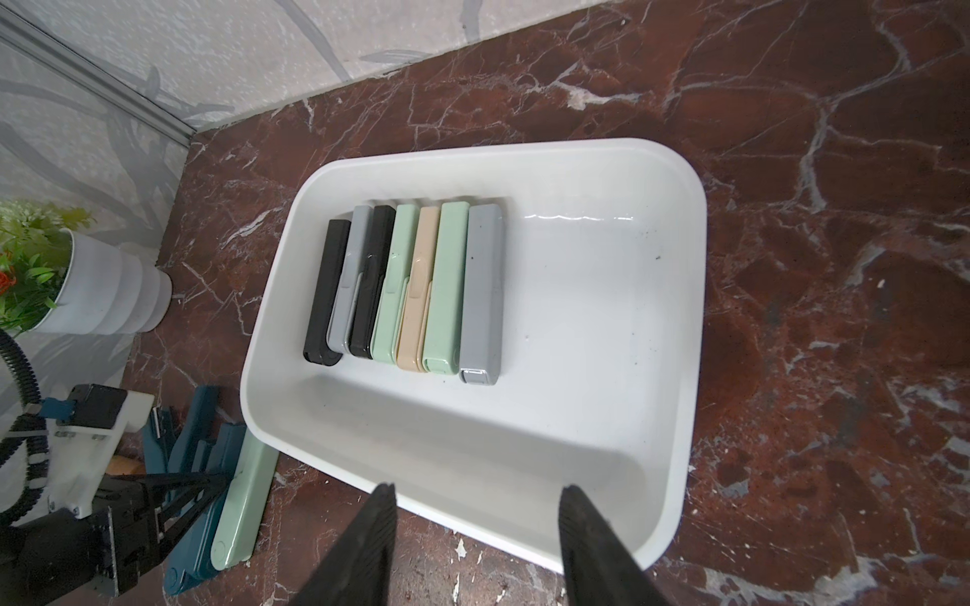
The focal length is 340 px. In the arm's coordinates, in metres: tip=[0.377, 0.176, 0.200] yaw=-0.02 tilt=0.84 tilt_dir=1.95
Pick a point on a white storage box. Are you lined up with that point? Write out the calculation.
White storage box: at (584, 417)
Spot straight below the gripper: (572, 447)
Gap right in the picture ~ 0.010 m
Gap up in the picture ~ 0.020 m
Picture right, in the arm's axes = (cos(yaw), sin(yaw)) = (cos(-0.02), sin(-0.02)) = (1.000, -0.020)
Picture up, in the arm's axes = (-sin(yaw), cos(yaw)) = (0.020, 1.000)
Move = gap right * picture right + gap up * picture up = 0.010 * (1.000, -0.020) + 0.020 * (0.020, 1.000) = (0.010, 0.020) m
Target = tip + move = (0.377, 0.176) + (0.010, 0.020) = (0.387, 0.196) m
Length of the move = sqrt(0.010**2 + 0.020**2) = 0.022 m
Lined up (within 0.02 m)? 0.022 >= 0.02, so no
